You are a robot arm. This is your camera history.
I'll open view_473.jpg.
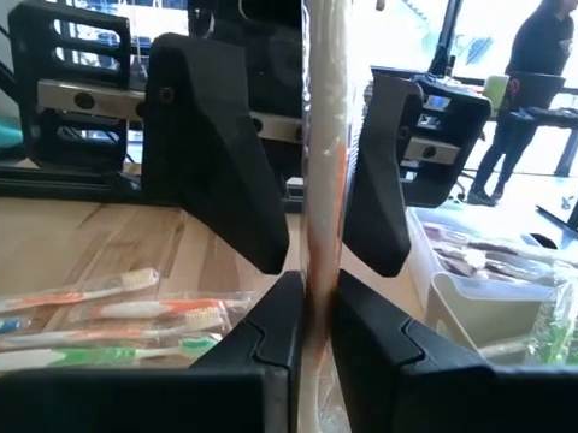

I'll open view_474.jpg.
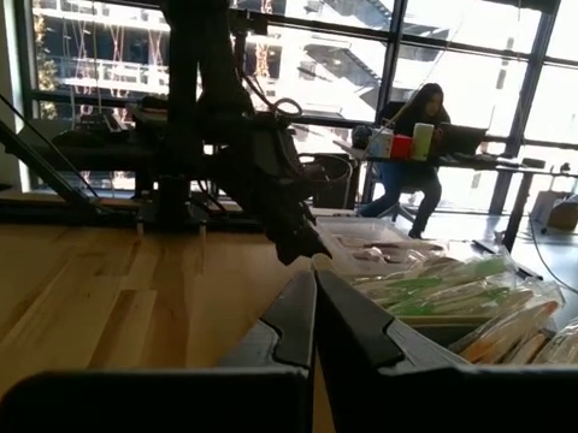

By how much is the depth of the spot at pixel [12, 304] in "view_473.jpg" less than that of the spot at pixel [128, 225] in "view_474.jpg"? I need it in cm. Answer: 34.5 cm
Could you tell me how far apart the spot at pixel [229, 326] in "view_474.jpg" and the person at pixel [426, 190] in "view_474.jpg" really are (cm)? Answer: roughly 261.8 cm
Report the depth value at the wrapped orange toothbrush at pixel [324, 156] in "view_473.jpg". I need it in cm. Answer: roughly 8.2 cm
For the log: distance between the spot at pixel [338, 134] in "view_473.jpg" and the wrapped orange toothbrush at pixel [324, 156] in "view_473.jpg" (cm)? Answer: roughly 0.6 cm
